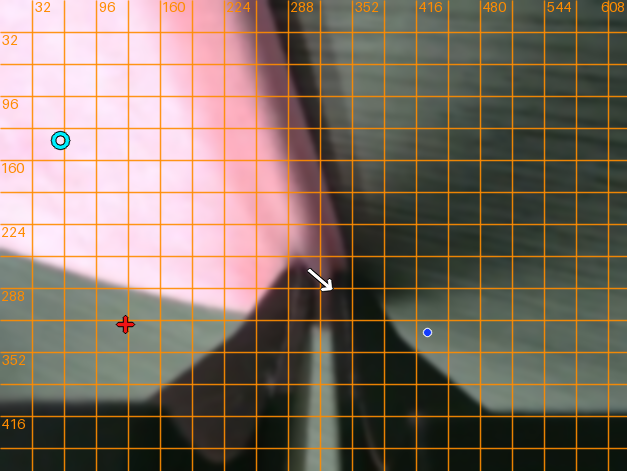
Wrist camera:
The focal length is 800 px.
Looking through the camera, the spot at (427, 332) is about 0.15 metres away.
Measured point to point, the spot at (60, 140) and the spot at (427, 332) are 0.08 metres apart.
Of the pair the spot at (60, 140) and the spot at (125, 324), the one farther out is the spot at (125, 324).
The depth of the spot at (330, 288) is 0.14 metres.
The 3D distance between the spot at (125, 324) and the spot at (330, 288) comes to 0.09 metres.
